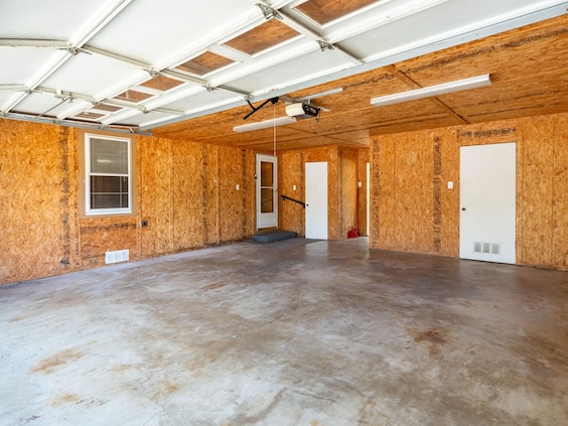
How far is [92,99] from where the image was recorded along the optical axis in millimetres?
3969

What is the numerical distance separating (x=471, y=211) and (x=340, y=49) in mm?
4922

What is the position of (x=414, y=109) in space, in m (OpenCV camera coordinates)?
(1.97, -1.57, 4.88)

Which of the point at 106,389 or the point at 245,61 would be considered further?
the point at 245,61

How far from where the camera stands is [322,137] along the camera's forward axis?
23.9 feet

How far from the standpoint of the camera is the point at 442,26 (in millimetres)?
2430

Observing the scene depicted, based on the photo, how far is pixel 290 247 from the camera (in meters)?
7.83

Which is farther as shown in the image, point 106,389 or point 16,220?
point 16,220

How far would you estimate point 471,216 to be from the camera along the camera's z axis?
20.5ft

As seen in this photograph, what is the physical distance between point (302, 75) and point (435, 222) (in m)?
4.74

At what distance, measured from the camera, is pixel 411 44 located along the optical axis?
2708 millimetres

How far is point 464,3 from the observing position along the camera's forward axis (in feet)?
6.99

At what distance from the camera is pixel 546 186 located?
5.47m

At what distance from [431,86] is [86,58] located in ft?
12.0

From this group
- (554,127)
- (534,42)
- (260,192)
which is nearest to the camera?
(534,42)

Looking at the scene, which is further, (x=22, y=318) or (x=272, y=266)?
(x=272, y=266)

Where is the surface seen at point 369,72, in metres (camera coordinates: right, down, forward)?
(0.87, -1.45, 3.30)

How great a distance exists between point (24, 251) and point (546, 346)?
22.0ft

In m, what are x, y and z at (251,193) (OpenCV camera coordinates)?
(-0.92, -0.54, 8.99)

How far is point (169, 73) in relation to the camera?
10.3 ft

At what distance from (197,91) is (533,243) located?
19.7 feet

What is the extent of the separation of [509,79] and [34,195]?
6771mm

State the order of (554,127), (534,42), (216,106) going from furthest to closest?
(554,127), (216,106), (534,42)
